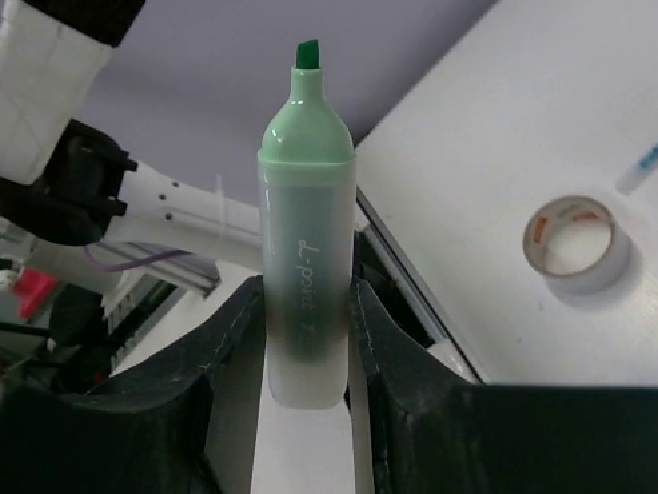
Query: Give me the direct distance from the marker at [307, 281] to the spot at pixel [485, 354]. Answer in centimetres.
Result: Estimated: 44.6 cm.
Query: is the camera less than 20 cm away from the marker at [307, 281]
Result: yes
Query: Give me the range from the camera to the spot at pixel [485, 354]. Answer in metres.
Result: 0.538 m, roughly.
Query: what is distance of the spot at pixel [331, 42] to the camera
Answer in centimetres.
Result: That's 73.3 cm.
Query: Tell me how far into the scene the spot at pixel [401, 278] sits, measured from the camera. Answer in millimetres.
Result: That's 641 mm.
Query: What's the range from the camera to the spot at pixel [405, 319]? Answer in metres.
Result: That's 0.613 m.
